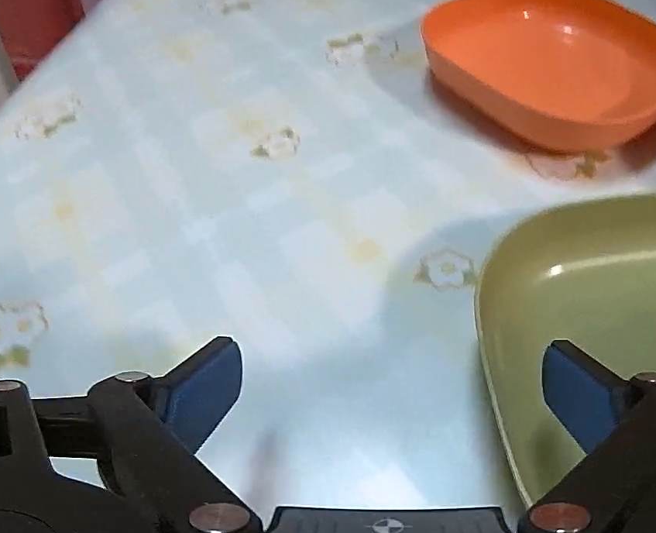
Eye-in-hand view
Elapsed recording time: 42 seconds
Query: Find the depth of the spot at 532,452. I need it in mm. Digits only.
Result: 176
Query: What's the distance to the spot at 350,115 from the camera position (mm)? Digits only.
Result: 310
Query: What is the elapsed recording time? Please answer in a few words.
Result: 42 seconds
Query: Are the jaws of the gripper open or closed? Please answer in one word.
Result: Open
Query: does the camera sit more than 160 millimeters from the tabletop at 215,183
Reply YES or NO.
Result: YES
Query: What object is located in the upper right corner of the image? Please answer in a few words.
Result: An orange bowl
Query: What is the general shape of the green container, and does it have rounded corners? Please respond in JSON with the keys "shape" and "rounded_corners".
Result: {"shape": "rectangular", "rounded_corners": true}
